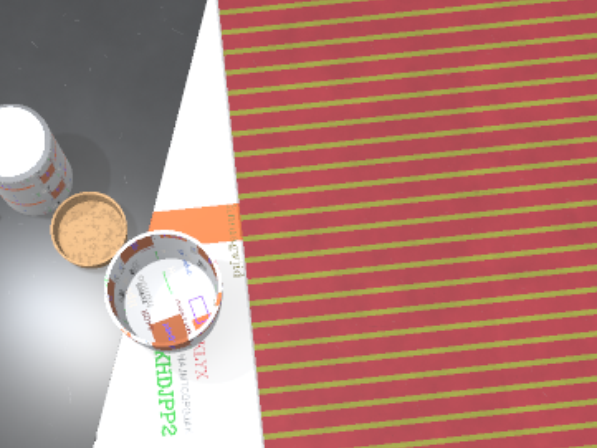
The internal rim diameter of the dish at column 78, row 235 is 0.062 m.
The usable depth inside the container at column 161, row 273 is 0.080 m.
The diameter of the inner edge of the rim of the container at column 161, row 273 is 0.091 m.
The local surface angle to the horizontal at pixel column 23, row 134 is 0°.
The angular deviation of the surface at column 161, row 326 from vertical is 90°.
